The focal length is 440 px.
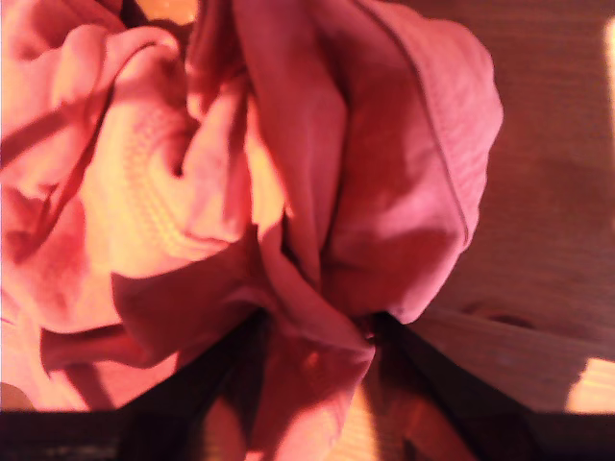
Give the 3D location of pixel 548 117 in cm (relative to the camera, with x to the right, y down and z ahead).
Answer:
(5.3, -2.5, 9.9)

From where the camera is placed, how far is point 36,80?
119 millimetres

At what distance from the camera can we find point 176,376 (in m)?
0.091

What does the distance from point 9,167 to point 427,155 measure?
111 mm

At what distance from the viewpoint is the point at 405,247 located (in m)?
0.111

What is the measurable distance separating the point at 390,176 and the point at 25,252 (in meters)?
0.102

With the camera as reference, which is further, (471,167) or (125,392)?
(125,392)

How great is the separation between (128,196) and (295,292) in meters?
0.048

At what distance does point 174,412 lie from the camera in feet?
0.249

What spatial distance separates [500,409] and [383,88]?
0.069m

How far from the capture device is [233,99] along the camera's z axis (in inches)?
4.03

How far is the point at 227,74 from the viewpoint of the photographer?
103 mm

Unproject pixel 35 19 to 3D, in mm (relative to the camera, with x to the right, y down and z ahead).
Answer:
(-79, -60, 124)

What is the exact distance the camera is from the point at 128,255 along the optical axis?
0.115 m

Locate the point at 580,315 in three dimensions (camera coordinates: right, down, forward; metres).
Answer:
(0.069, 0.022, 0.113)

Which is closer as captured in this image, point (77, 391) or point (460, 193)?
point (460, 193)

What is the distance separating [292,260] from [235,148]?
0.100 feet

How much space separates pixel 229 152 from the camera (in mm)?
103

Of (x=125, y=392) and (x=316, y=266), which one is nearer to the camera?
(x=316, y=266)

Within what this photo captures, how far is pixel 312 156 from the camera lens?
3.99 inches

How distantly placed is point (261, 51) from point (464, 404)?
0.265 feet
